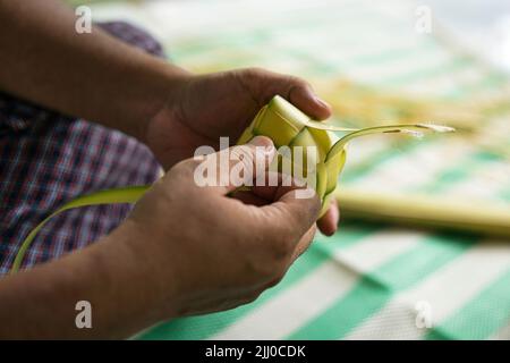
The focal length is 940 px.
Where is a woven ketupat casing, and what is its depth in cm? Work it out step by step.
Location: (303, 136)
Endpoints: (262, 108), (337, 179)
Size in the image = √((337 − 262)² + (179 − 108)²) = 103 px
True size ≈ 7.0 cm
Distance from the camera = focal length × true size ÷ size in the image = 940 × 7.0 ÷ 103 = 63.9 cm
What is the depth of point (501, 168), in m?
0.94
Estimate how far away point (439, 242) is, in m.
0.83
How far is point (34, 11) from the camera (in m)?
0.77
